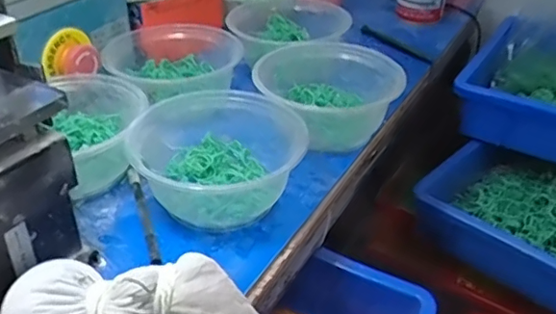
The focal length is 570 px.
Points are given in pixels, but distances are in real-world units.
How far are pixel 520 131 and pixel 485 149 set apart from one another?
51 mm

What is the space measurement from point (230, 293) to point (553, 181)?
1.754 feet

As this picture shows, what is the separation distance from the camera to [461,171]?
2.380ft

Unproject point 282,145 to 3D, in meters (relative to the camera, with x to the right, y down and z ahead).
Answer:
(0.004, -0.009, 0.470)

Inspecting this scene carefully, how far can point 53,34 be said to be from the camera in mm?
516

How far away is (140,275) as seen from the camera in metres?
0.326

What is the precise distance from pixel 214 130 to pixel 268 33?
0.576ft

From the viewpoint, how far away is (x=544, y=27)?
762mm

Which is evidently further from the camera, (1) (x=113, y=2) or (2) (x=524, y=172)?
(2) (x=524, y=172)

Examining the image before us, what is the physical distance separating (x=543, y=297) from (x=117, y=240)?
43.8cm

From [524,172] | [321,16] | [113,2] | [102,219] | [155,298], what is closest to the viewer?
[155,298]

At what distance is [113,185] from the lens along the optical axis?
0.473m

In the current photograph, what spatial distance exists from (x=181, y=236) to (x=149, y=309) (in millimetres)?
108

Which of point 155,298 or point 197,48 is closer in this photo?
point 155,298

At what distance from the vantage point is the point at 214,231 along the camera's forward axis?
42.8cm

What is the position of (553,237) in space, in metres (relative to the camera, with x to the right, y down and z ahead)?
(0.315, 0.092, 0.647)

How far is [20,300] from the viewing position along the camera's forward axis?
1.035 feet

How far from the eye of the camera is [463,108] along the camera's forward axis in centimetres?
70.1

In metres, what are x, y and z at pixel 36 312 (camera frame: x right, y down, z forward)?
(-0.133, 0.085, 0.311)

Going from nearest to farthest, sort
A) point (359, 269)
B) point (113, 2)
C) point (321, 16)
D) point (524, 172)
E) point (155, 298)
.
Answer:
point (155, 298), point (359, 269), point (113, 2), point (321, 16), point (524, 172)

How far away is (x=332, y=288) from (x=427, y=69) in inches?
11.52

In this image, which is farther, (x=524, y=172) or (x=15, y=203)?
(x=524, y=172)

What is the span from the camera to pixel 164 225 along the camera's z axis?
0.433m
